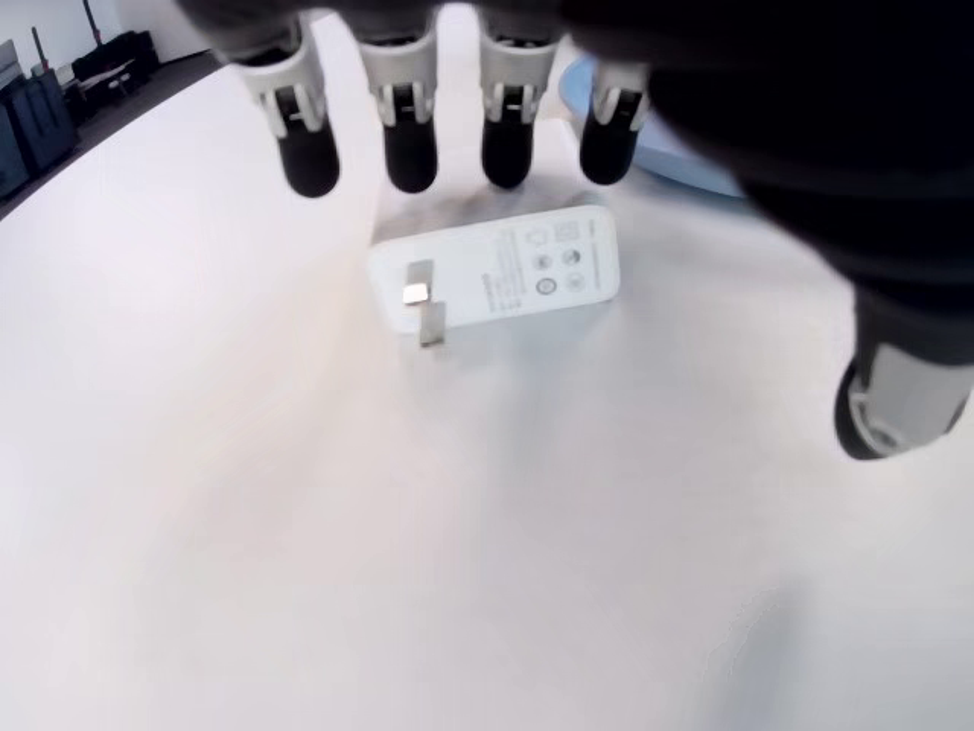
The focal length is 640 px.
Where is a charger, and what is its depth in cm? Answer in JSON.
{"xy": [502, 277], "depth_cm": 16.8}
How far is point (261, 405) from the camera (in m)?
0.171
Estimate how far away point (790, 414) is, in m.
0.137
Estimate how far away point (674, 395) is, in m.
0.147
